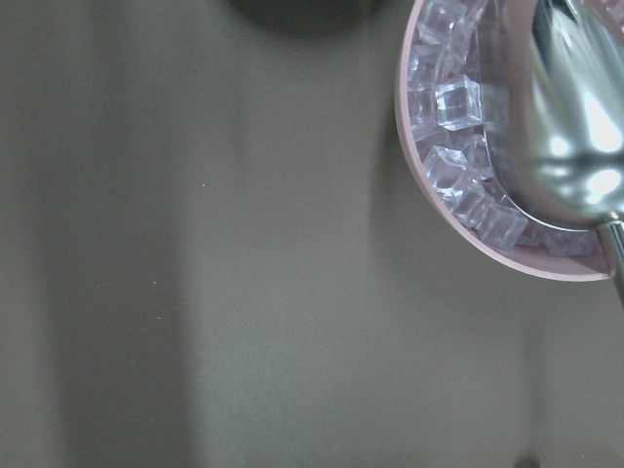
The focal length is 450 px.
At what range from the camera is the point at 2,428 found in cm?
31.3

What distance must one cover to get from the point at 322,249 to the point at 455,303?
10.8 cm

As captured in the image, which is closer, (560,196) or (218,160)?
(560,196)

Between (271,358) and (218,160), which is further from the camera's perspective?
(271,358)

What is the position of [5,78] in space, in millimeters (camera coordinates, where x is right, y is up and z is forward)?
(-195, 98, 285)

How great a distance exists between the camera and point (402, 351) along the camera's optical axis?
333mm

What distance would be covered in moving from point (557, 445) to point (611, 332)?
0.099m

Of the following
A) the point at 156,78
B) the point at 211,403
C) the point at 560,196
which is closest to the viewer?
the point at 560,196

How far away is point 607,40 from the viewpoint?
22.7 centimetres

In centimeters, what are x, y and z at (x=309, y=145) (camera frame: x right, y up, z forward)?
(-0.2, 5.9, 30.8)

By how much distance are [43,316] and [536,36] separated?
349 mm

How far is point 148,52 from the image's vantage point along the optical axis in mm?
291

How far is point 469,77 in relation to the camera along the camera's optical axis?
255 mm

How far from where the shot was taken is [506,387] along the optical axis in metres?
0.345

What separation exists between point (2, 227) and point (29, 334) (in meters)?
0.075

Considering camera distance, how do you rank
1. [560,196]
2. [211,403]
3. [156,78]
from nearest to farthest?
[560,196] < [156,78] < [211,403]

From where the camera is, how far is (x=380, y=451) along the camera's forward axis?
0.342 metres

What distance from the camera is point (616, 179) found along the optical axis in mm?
217

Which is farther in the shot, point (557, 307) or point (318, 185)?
point (557, 307)

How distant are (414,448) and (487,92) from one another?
0.858 feet

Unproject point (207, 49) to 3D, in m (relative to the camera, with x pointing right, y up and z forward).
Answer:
(-0.069, 0.120, 0.294)

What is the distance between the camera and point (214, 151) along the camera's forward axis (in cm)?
30.3

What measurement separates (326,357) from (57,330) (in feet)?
0.616
